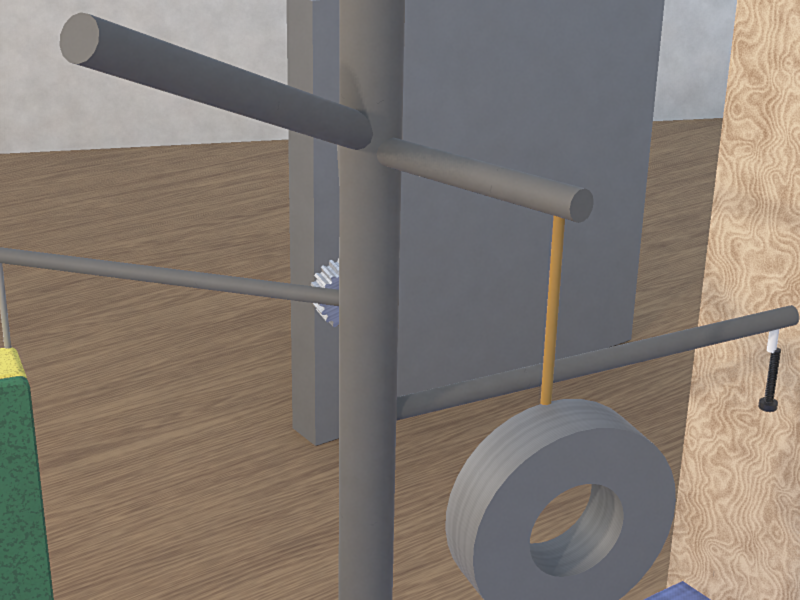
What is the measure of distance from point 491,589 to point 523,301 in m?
2.022

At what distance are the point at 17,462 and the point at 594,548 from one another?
0.215 meters

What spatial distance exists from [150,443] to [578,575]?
1892 mm

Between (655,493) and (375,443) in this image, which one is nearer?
(655,493)

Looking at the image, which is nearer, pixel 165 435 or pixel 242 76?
pixel 242 76

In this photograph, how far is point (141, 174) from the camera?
3.468 metres

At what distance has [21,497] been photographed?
0.504m

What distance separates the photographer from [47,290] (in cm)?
279.7

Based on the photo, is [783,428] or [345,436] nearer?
[345,436]

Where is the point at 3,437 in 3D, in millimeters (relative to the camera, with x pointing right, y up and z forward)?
(-143, -50, 492)

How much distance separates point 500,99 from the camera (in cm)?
221.7

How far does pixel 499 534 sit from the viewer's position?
395mm

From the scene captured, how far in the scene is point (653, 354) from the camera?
51.7cm

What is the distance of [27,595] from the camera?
52.1 centimetres

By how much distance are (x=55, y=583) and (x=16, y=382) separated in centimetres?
148.9

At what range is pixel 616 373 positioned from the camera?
8.222 ft

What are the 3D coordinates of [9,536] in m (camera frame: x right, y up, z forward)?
(-0.146, -0.088, 0.509)
